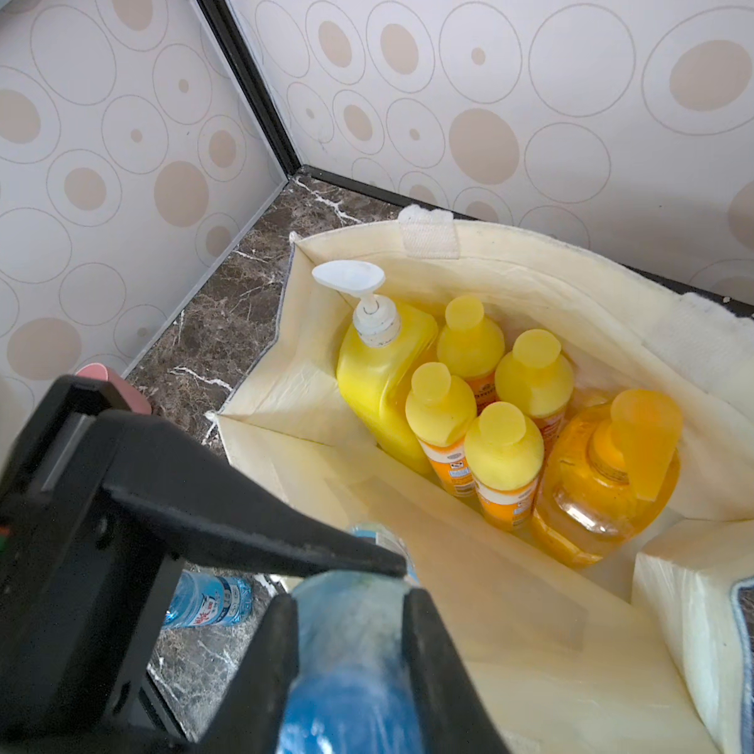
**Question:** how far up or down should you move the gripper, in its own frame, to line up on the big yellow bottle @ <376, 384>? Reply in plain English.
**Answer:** Shift 7.4 cm down.

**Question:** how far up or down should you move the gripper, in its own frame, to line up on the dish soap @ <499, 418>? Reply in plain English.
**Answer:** Move 5.4 cm down.

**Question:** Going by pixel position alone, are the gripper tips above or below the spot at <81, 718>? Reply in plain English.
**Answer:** The gripper tips appear above the spot at <81, 718> in the 2D image.

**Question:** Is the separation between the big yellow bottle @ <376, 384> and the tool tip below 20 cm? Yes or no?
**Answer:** No

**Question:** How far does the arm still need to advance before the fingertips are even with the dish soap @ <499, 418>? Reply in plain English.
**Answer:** About 16.5 cm along the axis.

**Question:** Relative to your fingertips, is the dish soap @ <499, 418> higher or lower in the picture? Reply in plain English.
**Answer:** In the picture, the dish soap @ <499, 418> appears higher than the fingertips.

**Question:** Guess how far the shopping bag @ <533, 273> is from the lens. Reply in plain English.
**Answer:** Maybe 27.5 cm.

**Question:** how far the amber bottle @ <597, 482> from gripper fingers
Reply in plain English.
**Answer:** 24.0 cm, roughly.

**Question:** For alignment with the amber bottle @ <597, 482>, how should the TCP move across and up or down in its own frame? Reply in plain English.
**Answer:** It's 15.9 cm right and 9.3 cm down.

